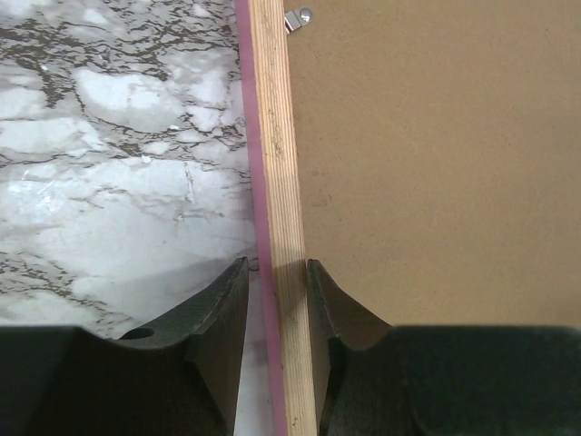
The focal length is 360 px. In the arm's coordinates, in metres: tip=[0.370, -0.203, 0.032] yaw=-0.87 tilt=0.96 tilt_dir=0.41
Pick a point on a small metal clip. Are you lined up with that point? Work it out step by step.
Small metal clip: pixel (300, 17)
Where the gripper would land if lowered straight down: (277, 267)
Error right in the image ≈ 0.014 m
Error up in the image ≈ 0.115 m
Image right, in the arm's axes = (cos(yaw), sin(yaw)) = (cos(-0.87), sin(-0.87)) = (0.645, -0.764)
Image up, in the arm's axes = (-sin(yaw), cos(yaw)) = (0.764, 0.645)
Move = error right * image right + error up * image up = 0.014 * (0.645, -0.764) + 0.115 * (0.764, 0.645) = (0.097, 0.063) m
Goal = tip + move = (0.370, -0.203) + (0.097, 0.063) = (0.467, -0.140) m
Distance to move = sqrt(0.097^2 + 0.063^2) = 0.116 m
Lined up (within 0.02 m)? 0.116 >= 0.02, so no
